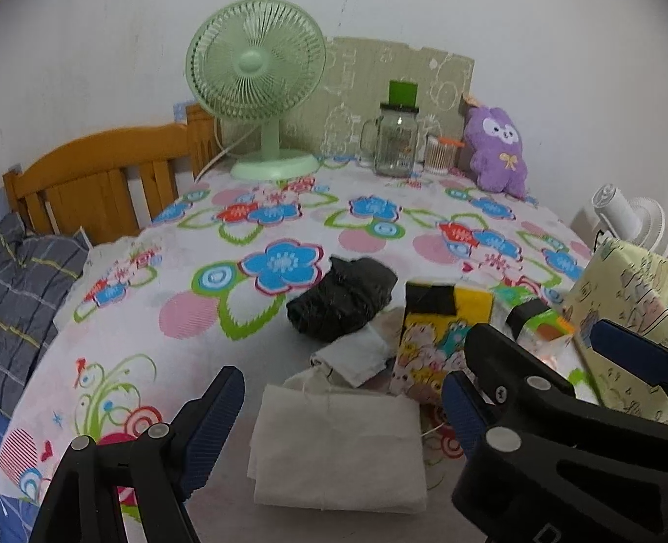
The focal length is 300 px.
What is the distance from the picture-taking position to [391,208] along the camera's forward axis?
41.4 centimetres

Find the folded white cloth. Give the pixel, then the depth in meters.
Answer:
(338, 451), 0.132 meters

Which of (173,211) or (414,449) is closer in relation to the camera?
(414,449)

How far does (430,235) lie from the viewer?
354 mm

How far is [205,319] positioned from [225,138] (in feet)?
1.776

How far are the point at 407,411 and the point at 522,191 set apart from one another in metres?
0.560

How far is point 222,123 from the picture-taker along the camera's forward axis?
597 millimetres

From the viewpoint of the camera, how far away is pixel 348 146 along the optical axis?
0.635 metres

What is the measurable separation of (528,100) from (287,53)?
22.58 inches

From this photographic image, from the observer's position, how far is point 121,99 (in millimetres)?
522

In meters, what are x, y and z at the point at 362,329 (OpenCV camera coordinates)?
(0.020, 0.041, 0.208)

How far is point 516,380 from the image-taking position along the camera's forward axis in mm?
72

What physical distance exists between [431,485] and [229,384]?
4.83 inches

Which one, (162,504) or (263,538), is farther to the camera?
(263,538)

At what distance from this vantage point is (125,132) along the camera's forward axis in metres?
0.551

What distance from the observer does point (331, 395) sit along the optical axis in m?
0.157

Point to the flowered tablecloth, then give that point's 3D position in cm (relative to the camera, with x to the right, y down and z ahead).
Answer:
(260,300), at (-6.2, 2.4, 24.9)

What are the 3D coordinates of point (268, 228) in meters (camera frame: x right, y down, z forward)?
(-0.079, -0.052, 0.353)

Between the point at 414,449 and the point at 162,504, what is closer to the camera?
the point at 162,504
